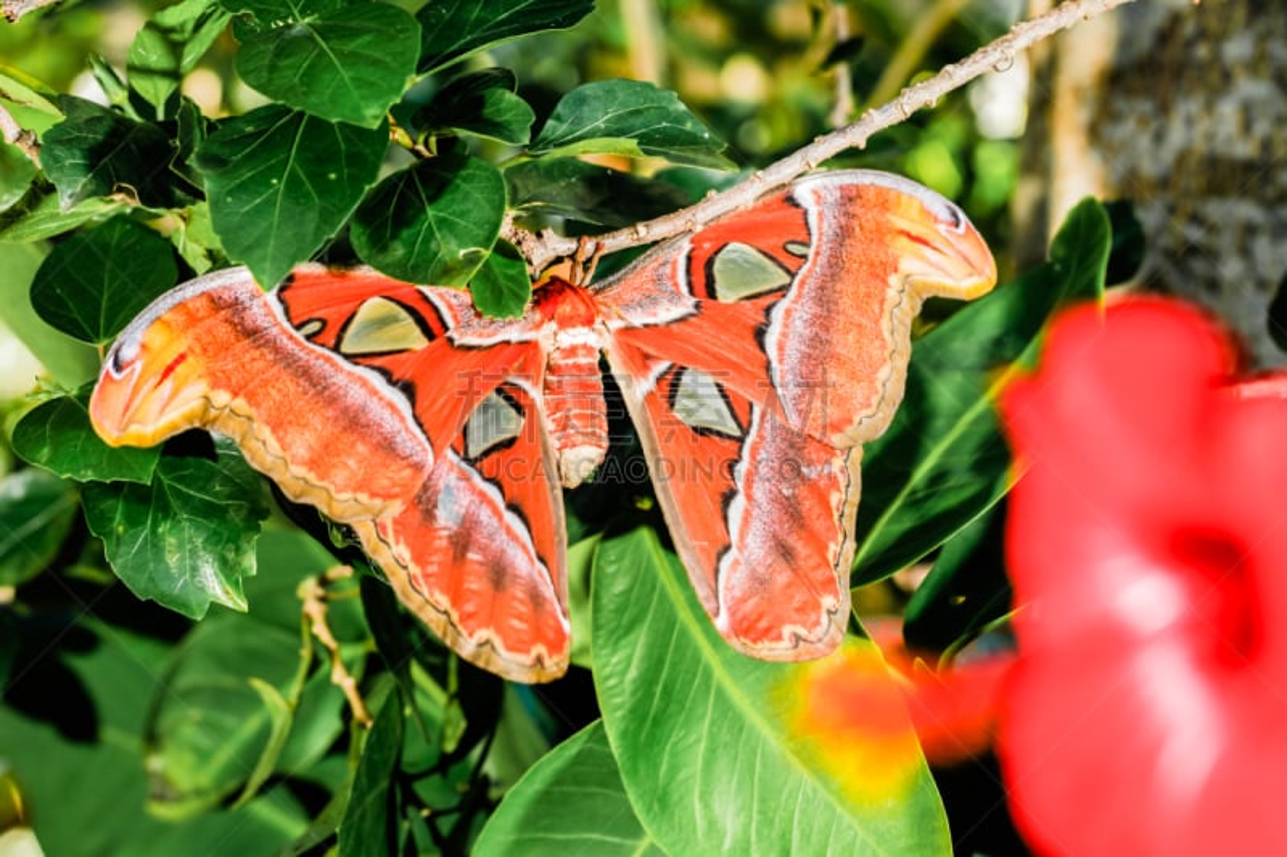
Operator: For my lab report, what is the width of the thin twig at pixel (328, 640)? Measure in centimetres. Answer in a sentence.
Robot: Measured across, the thin twig at pixel (328, 640) comes to 0.4 cm.
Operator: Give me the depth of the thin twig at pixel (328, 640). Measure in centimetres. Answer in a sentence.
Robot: From where the picture was taken, the thin twig at pixel (328, 640) is about 45.2 cm away.
